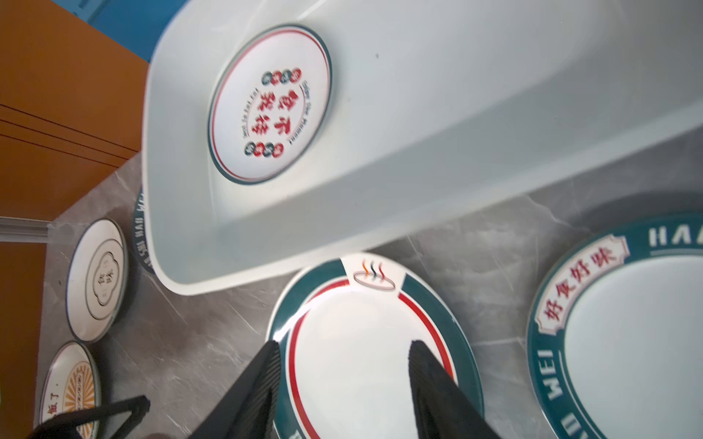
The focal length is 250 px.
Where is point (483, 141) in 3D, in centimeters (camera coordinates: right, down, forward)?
(12.2, -5.7, 21.4)

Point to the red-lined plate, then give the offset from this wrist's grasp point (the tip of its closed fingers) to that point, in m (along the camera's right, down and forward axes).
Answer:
(354, 315), offset (0.012, 0.044, 0.147)

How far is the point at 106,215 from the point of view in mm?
493

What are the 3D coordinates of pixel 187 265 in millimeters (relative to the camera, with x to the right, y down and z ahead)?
(-165, 53, 261)

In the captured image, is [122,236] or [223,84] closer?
[223,84]

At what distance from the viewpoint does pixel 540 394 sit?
16.6 cm

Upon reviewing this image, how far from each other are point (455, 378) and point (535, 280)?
0.094 m

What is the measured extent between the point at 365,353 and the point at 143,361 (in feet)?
1.206

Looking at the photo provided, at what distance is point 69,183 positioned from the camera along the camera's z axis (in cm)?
53.1

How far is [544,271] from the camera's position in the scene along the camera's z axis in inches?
7.44

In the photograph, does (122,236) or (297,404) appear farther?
(122,236)

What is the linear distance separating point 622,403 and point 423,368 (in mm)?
189

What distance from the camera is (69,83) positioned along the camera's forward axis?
351 millimetres

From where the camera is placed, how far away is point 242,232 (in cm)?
31.3

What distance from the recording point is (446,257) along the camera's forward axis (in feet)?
0.720

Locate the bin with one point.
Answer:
(438,167)

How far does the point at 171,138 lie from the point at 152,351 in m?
0.297

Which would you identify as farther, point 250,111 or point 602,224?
point 250,111

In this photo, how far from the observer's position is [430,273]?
0.733ft
